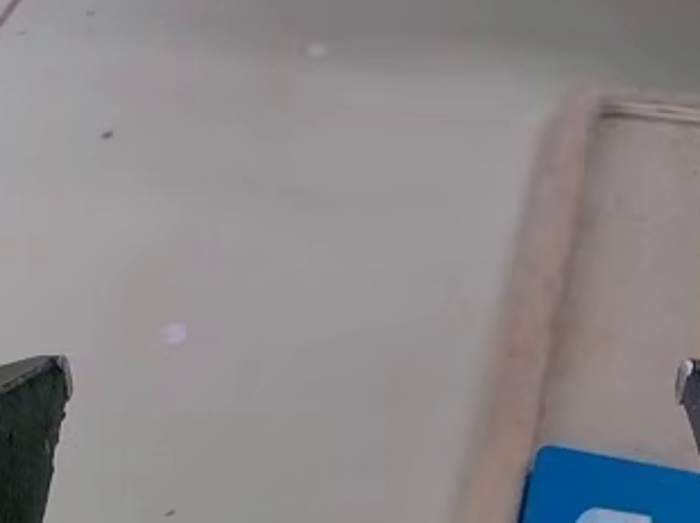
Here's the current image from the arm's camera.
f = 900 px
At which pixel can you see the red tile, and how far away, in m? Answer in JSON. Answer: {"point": null, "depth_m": null}
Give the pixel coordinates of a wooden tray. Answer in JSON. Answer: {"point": [569, 299]}
